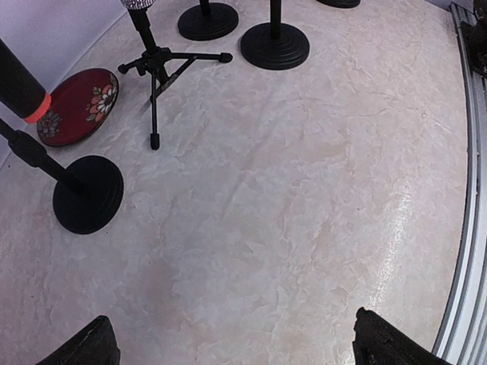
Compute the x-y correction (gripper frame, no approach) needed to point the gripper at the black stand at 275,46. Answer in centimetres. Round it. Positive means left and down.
(-7, -12)

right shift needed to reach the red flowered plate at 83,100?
no

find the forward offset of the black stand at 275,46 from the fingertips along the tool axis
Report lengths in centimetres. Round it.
39

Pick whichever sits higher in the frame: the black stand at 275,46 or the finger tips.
the black stand at 275,46

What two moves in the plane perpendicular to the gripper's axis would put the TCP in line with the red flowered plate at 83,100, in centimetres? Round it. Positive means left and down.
(25, -4)

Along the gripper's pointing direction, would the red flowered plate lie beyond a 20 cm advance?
yes

